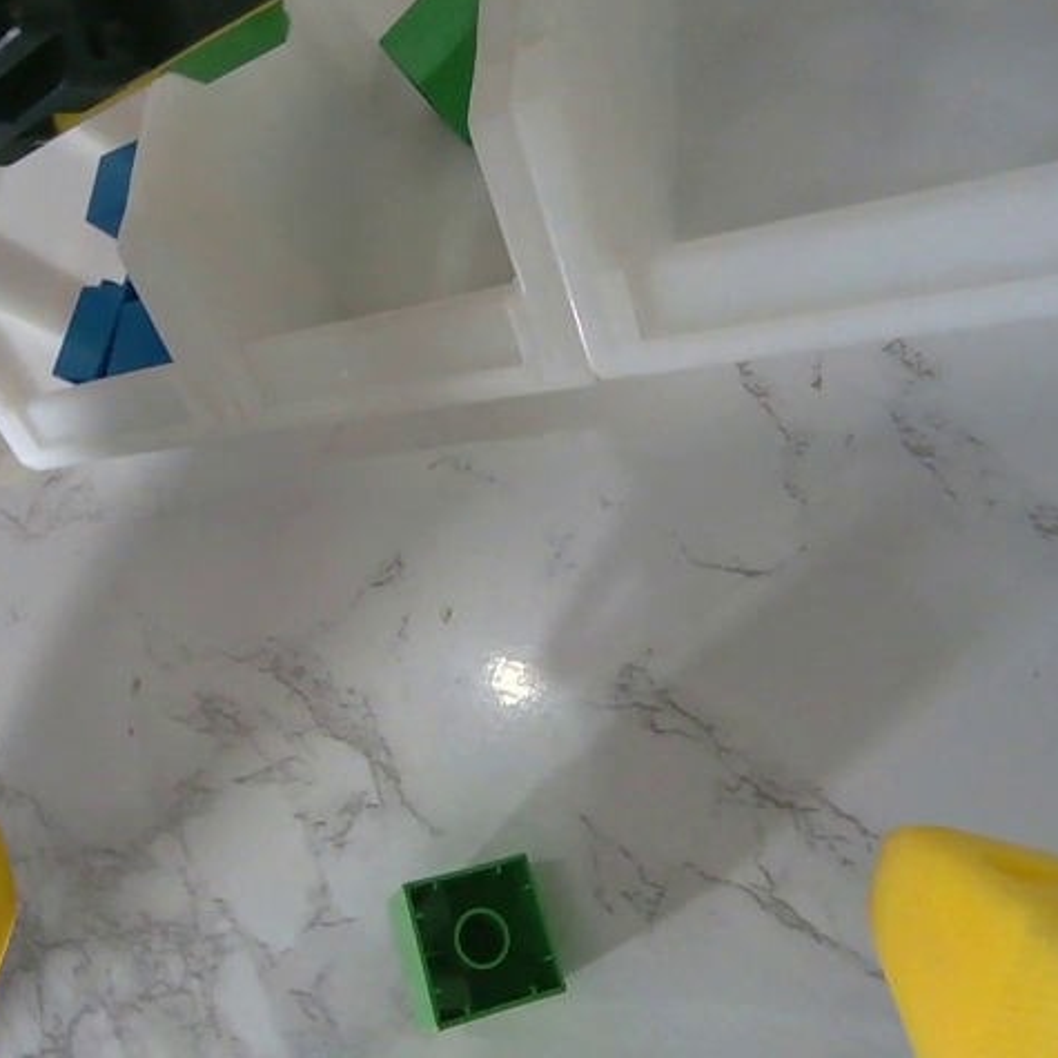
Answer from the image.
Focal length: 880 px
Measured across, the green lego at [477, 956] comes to 3.4 centimetres.
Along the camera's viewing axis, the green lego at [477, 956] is 20.2 centimetres out.
